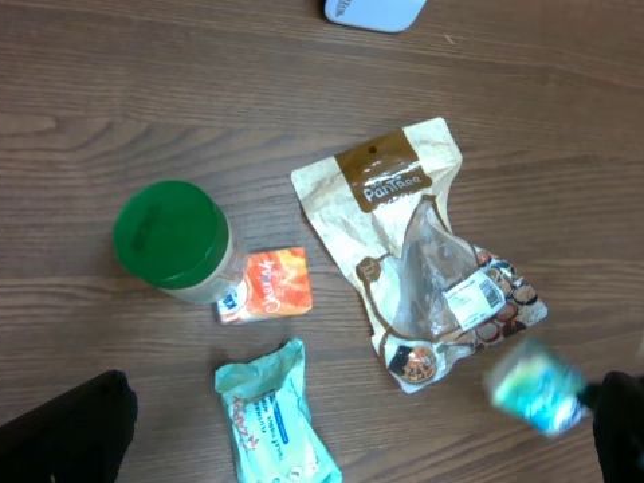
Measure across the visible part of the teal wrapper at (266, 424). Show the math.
Actual size ≈ 6.0 cm
Opposite edges: (232, 435), (309, 412)
Size in the image = √((309 - 232)² + (435 - 412)²) = 80 px
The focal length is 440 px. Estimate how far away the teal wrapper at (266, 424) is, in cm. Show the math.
Depth = focal length · actual size / size in the image = 440 · 6.0 / 80 = 33.0 cm
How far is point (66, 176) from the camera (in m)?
0.330
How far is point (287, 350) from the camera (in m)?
0.349
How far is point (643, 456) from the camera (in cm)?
7.7
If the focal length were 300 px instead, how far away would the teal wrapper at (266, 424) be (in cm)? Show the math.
Depth = focal length · actual size / size in the image = 300 · 6.0 / 80 = 22.5 cm
